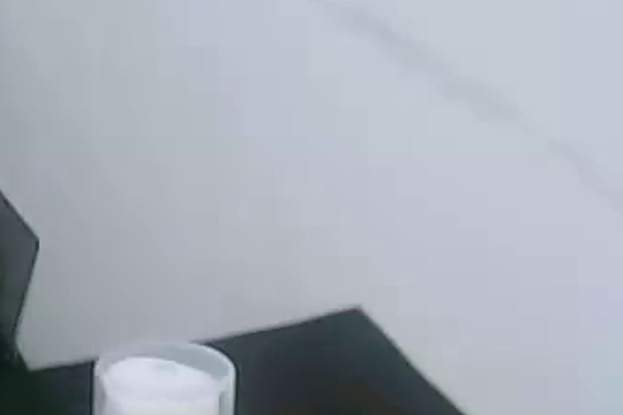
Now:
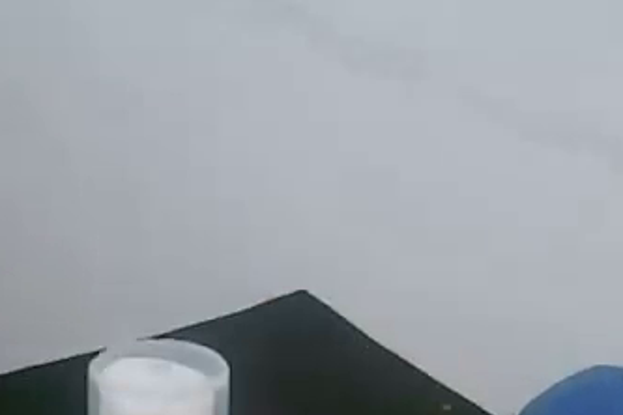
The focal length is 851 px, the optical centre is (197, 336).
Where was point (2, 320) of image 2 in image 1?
[68, 267]
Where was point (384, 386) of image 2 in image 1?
out of view
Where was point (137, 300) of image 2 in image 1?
[198, 277]
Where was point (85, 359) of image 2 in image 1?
hidden
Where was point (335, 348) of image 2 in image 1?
[378, 372]
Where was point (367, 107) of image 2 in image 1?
[448, 144]
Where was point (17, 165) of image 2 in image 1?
[102, 123]
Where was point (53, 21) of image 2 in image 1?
out of view
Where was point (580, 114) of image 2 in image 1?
out of view
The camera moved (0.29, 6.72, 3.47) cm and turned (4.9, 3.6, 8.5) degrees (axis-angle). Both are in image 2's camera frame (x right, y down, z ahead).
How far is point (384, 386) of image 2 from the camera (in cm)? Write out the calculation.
Same point in image 1: out of view, so can't triangulate
Estimated depth ≈ 70.1 cm
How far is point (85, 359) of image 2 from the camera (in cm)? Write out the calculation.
Same point in image 1: hidden, so can't triangulate
Estimated depth ≈ 63.2 cm
